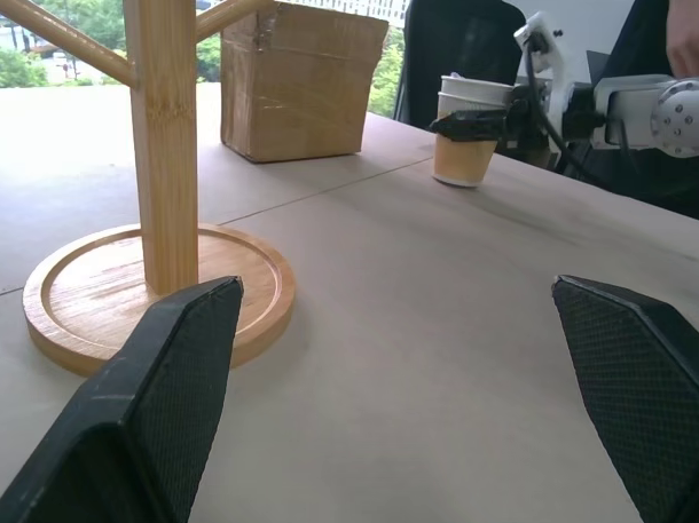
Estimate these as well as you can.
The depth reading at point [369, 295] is 263mm.
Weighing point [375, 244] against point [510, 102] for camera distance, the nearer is point [375, 244].
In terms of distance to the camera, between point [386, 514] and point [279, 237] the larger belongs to point [279, 237].
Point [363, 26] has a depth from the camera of 436mm.
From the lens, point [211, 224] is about 292mm away.
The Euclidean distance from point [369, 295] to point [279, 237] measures 86mm.
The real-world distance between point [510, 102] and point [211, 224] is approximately 279mm.
